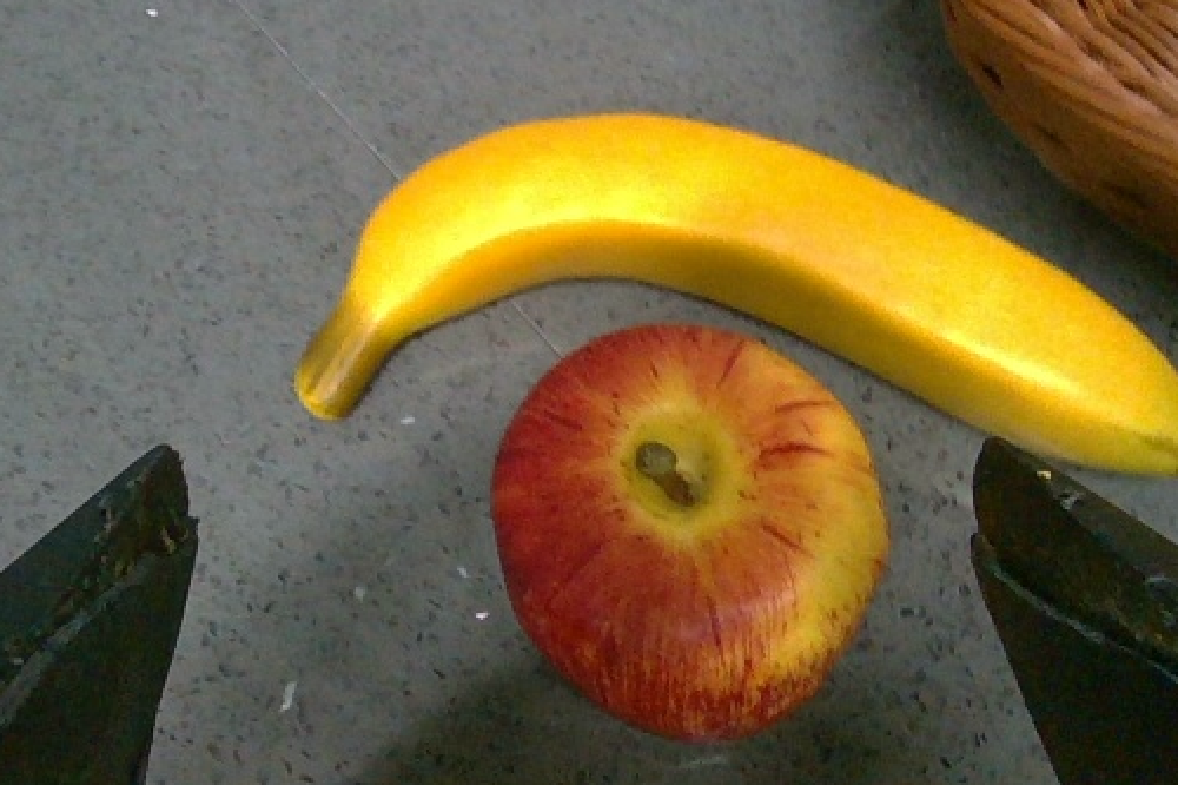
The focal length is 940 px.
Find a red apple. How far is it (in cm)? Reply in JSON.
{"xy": [689, 524], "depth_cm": 14.9}
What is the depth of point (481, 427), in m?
0.23
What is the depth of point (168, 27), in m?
0.33
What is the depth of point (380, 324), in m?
0.23
